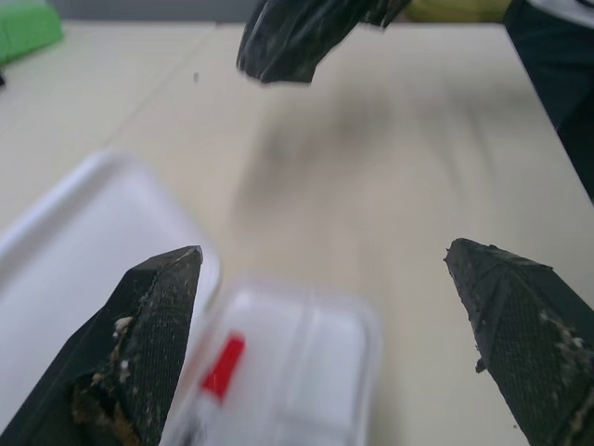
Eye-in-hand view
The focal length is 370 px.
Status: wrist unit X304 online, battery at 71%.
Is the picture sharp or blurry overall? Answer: Mostly blurry, especially the tabletop items
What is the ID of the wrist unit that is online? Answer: X304
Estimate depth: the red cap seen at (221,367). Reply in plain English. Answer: 19.1 cm, roughly.
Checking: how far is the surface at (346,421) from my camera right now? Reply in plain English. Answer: Estimated at 17.2 cm.
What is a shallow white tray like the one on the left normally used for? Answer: It is normally used for holding or carrying small items.
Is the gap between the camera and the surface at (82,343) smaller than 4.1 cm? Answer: No.
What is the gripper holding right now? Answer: Nothing
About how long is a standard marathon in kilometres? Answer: About 42.2 km
